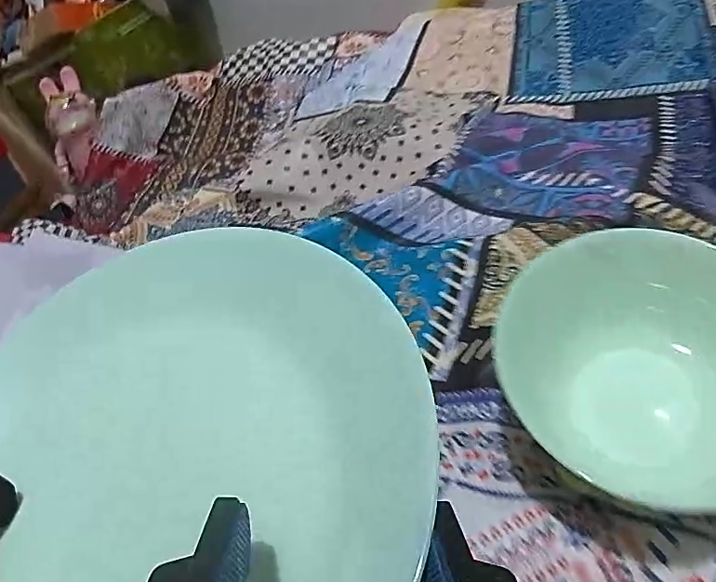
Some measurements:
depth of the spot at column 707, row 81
50 cm
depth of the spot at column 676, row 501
16 cm
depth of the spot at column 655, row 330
25 cm
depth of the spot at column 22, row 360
17 cm
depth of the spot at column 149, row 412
15 cm
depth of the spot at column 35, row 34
124 cm
